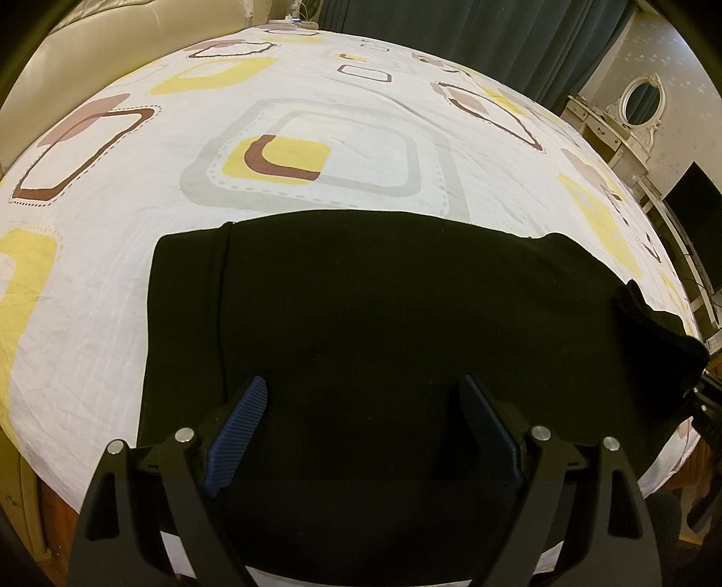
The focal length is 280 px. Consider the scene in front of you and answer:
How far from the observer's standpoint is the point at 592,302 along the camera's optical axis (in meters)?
0.17

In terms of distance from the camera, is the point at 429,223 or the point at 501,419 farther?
the point at 429,223

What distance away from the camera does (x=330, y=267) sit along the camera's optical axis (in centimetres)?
12.3

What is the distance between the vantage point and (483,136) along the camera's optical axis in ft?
1.10

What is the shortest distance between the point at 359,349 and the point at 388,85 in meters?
0.48

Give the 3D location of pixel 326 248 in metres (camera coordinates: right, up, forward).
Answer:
(-0.018, 0.025, 0.127)

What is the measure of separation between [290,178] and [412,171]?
0.11 meters

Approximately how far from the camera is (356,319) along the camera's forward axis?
0.12 meters

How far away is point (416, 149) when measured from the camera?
0.824 feet

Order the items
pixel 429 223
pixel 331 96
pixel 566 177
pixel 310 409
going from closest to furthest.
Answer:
pixel 310 409 < pixel 429 223 < pixel 331 96 < pixel 566 177

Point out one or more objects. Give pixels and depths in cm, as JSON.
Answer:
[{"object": "bed", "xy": [342, 126], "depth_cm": 24.7}, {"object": "black pants", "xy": [384, 307], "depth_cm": 11.9}]

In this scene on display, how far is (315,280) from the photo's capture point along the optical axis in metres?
0.12

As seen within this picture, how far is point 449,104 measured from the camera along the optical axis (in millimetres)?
388

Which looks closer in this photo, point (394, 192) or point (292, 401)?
point (292, 401)

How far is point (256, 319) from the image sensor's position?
0.11 metres

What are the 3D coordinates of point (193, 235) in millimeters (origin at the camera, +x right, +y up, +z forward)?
(-86, 34, 117)

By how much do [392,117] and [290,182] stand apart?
19.7 cm

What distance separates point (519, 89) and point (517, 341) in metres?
3.19
